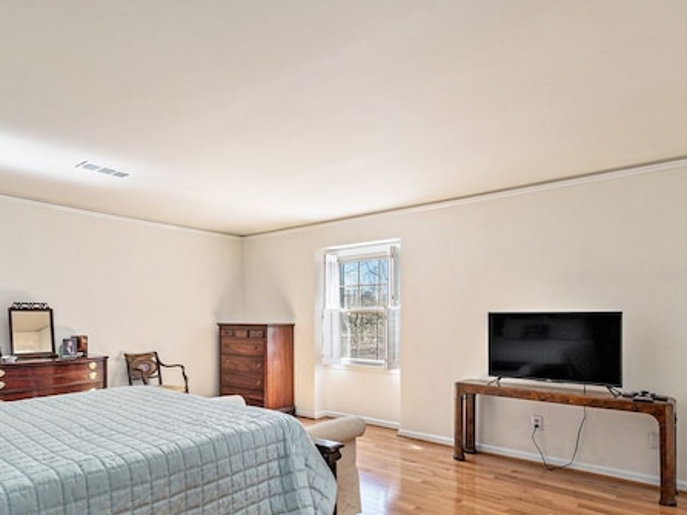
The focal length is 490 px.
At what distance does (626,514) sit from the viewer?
10.8 ft

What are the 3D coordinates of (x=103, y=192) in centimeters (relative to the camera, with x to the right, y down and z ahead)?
(-223, -60, 434)

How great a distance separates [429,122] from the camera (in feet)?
9.93

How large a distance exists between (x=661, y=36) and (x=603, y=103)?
0.66 metres

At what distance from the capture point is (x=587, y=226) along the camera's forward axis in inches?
170

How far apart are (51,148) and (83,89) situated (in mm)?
1019

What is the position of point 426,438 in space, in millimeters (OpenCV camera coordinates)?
(831, 1853, 4977)

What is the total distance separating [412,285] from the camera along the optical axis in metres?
5.26

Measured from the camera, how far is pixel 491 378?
4.57m

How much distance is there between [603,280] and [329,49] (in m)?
3.16

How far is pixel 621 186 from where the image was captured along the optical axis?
4.17 m

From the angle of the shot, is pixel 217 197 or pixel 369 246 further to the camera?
pixel 369 246

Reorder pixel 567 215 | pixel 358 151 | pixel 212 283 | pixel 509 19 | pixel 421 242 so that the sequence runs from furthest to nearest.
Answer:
pixel 212 283 → pixel 421 242 → pixel 567 215 → pixel 358 151 → pixel 509 19

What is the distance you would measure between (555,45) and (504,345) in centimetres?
275

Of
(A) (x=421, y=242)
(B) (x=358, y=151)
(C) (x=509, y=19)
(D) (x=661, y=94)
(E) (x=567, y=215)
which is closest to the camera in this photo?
(C) (x=509, y=19)

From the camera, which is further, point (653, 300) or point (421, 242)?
point (421, 242)

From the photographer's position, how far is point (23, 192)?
14.0 feet

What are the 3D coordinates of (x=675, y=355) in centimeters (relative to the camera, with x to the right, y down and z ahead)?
(246, 75, 389)

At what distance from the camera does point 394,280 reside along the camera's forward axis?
5610 millimetres

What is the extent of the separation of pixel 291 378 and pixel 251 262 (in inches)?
68.3

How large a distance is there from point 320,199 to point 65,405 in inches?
117

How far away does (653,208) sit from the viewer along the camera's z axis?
405 cm

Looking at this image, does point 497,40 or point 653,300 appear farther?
point 653,300
